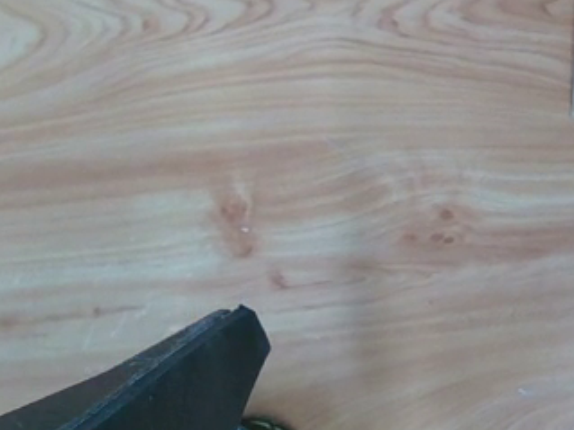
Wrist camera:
The depth of the spot at pixel (317, 411) is 33.5 cm.
Looking at the spot at pixel (243, 362) and the spot at pixel (414, 17), the camera sits closer to the spot at pixel (243, 362).
The camera sees the spot at pixel (364, 125) at a depth of 35.3 cm.
In this image, the depth of the spot at pixel (326, 216) is roughly 34.9 cm.
